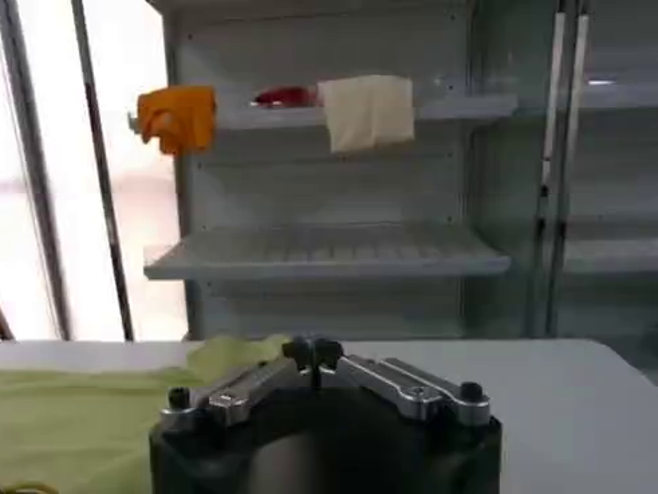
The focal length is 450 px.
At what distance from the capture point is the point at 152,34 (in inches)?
58.74

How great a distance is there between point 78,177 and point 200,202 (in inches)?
24.61

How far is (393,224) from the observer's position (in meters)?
1.409

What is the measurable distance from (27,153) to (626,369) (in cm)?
196.8

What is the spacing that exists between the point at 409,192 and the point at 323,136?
0.319 meters

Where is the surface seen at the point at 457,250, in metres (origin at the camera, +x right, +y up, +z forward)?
(0.328, -0.009, 1.163)

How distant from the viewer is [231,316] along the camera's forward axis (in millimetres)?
1503

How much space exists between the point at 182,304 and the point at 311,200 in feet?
2.297

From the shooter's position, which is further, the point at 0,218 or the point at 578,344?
the point at 0,218

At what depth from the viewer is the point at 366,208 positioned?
142.9 cm

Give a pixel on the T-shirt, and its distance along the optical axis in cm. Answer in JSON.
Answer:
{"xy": [28, 422], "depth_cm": 40.5}

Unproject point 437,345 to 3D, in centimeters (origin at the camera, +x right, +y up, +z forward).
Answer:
(13.1, -11.9, 54.5)

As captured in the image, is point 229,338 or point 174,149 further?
point 174,149

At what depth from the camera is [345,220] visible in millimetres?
1441

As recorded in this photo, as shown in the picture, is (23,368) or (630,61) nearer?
(23,368)

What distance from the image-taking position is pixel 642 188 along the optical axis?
1399mm

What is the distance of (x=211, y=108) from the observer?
3.350ft

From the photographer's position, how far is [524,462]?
1.160 ft
